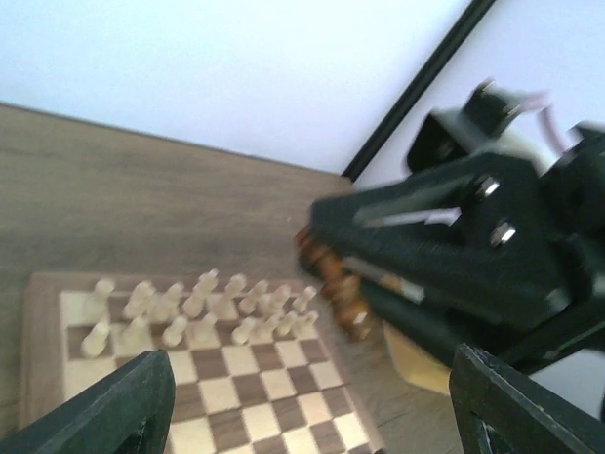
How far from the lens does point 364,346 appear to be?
50.5 cm

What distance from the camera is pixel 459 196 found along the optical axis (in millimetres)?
145

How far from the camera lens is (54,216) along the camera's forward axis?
392 mm

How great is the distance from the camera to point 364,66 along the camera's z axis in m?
0.770

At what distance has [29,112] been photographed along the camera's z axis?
1.609ft

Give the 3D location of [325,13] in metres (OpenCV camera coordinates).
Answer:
(0.038, -0.357, 0.639)

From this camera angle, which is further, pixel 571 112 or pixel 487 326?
pixel 571 112

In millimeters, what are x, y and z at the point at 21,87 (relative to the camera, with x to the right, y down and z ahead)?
(-364, -181, 501)

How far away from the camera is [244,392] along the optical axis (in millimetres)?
330

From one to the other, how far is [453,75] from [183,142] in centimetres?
58.6

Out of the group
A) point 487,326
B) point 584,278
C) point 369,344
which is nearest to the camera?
point 584,278

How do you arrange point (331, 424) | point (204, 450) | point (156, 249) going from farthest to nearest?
point (156, 249), point (331, 424), point (204, 450)

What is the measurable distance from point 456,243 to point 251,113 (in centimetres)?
61.5

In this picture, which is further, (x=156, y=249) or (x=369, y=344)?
(x=369, y=344)

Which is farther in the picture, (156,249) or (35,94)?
(35,94)

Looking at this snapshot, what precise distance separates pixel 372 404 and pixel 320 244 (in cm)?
36.7

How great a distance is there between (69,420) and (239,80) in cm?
65.8

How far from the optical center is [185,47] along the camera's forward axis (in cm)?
56.7

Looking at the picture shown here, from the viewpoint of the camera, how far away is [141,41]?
531 millimetres

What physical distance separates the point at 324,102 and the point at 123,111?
38.3 centimetres

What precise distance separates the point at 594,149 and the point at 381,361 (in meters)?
0.430

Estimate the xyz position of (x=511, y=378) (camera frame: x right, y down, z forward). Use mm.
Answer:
(40, 29, 71)

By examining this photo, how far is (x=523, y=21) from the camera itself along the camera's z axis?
73.1cm
